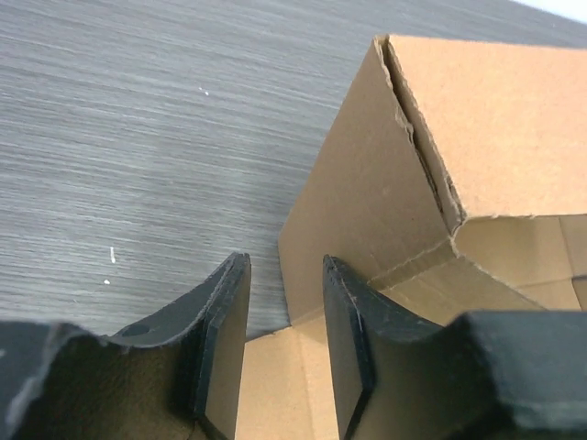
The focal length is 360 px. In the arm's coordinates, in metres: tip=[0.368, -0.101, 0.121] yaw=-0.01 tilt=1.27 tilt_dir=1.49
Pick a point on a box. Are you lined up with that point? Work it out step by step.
Box: at (445, 188)
Where the gripper would land, going straight down: (251, 305)
Offset right in the image ≈ 0.024 m
Offset up in the image ≈ 0.001 m
Image right, in the arm's axes = (cos(yaw), sin(yaw)) = (cos(-0.01), sin(-0.01)) = (1.000, -0.010)
Image up, in the arm's axes = (-sin(yaw), cos(yaw)) = (0.010, 1.000)
Move = offset right · image right + offset up · image up = 0.024 · (1.000, -0.010) + 0.001 · (0.010, 1.000) = (0.024, 0.001) m
Target = tip + move = (0.368, -0.101) + (0.024, 0.001) = (0.392, -0.100) m
Length of the move = √(0.024² + 0.001²) = 0.024 m
Lined up (within 0.02 m)? 0.024 ≥ 0.02, so no
